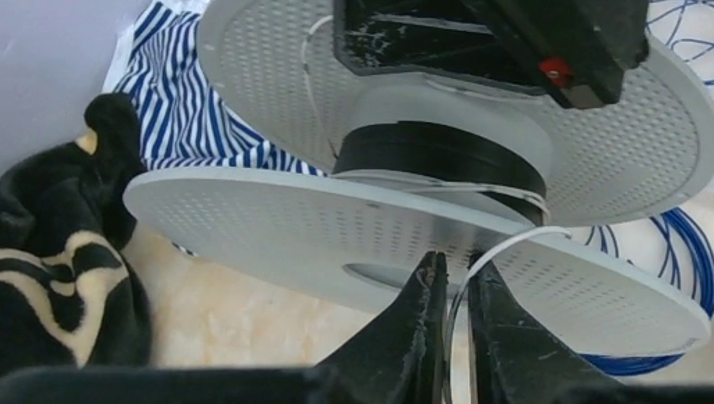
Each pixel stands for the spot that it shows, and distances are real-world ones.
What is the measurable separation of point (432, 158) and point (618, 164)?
6.9cm

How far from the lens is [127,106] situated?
1.661 feet

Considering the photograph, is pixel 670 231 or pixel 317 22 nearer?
pixel 317 22

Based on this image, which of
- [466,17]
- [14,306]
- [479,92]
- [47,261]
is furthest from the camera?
[47,261]

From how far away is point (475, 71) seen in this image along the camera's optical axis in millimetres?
158

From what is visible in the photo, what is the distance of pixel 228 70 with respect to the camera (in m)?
0.23

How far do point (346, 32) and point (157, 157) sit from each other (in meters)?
0.35

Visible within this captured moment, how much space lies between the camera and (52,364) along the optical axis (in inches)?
14.76

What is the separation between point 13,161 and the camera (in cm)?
52.0

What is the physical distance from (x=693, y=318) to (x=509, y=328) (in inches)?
3.78

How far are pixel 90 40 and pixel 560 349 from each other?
1.759 ft

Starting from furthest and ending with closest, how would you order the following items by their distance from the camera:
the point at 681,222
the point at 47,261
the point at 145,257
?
the point at 145,257 > the point at 47,261 > the point at 681,222

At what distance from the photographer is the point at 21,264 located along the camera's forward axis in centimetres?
42.7

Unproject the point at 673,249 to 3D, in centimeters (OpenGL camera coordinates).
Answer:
(20.5, -3.1, -36.3)

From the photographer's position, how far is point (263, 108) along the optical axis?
0.25 metres

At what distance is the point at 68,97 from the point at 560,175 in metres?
0.45

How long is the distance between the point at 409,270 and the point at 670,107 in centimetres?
9.3

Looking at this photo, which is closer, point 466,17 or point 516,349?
point 516,349

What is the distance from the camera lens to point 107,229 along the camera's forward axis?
0.50m

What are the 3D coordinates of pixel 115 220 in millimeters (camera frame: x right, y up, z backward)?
(-184, -14, -502)

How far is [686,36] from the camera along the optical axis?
1.290 ft

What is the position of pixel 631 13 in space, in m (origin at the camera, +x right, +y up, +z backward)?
(0.052, 0.036, -0.106)

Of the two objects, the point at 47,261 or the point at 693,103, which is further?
the point at 47,261
